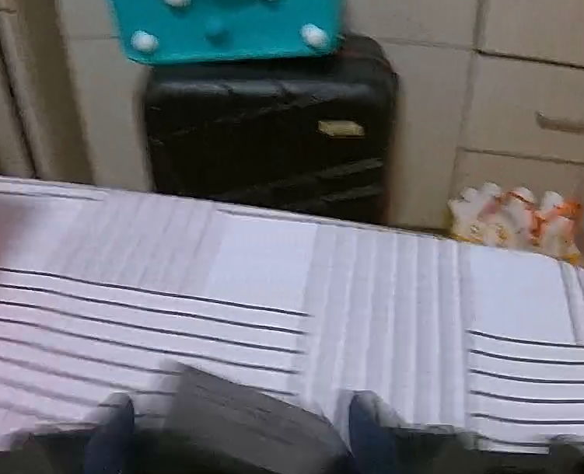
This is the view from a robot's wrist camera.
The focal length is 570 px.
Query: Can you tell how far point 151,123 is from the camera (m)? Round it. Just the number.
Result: 0.78
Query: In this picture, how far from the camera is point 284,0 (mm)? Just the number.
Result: 712
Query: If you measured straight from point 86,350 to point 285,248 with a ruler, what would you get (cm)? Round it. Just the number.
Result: 11
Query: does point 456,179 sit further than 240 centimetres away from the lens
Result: no
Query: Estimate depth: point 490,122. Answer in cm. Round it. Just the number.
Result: 98
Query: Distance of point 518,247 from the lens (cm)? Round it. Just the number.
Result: 98
